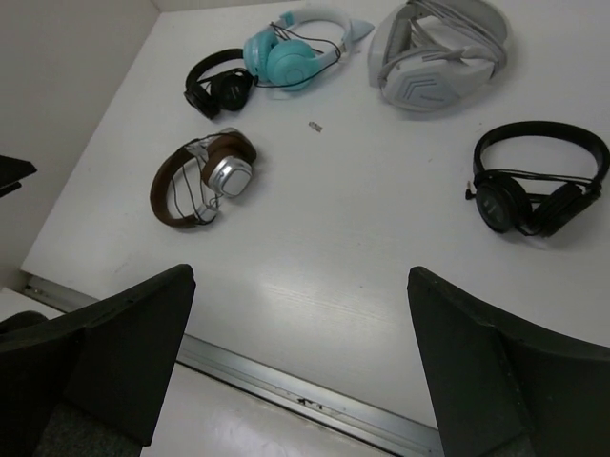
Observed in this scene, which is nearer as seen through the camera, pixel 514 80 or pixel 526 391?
pixel 526 391

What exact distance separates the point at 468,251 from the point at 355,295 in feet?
0.52

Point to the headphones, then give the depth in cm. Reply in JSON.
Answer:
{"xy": [229, 173], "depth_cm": 57.7}

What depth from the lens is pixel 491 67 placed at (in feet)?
1.68

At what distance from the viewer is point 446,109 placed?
22.32 inches

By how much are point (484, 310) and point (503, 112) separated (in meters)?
0.53

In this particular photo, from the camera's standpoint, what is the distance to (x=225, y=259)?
1.957ft

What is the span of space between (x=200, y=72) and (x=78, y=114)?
11.21 inches

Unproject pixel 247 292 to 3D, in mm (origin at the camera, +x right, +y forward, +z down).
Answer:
(-99, 561, 100)

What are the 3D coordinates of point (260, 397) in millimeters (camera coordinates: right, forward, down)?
(-71, 500, 231)

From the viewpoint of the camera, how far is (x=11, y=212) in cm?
71.6

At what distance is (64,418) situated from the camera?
0.07 metres

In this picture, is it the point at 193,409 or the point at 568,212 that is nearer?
the point at 568,212

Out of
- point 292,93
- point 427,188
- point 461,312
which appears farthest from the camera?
point 292,93

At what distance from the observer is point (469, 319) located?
9.1cm

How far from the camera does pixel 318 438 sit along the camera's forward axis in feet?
1.48

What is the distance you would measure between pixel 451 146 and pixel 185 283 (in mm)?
493

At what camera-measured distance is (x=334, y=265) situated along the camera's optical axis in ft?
1.75
